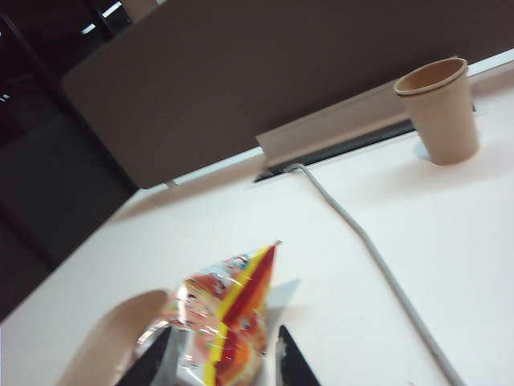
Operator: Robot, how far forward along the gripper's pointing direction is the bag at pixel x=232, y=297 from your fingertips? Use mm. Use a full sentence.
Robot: For the fingertips to be even with the bag at pixel x=232, y=297, the arm must advance 160mm.
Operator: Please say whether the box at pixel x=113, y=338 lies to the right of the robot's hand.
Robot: no
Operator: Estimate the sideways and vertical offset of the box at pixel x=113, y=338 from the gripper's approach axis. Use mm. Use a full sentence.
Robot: The alignment correction needed for the box at pixel x=113, y=338 in the gripper frame is 162mm to the left and 276mm down.
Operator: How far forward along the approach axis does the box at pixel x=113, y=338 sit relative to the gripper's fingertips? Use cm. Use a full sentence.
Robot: The approach-axis offset between the TCP and the box at pixel x=113, y=338 is 20.2cm.
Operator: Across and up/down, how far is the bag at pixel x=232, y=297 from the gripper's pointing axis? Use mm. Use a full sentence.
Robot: Aligning the claw with the bag at pixel x=232, y=297 in gripper coordinates takes 20mm to the left and 163mm down.
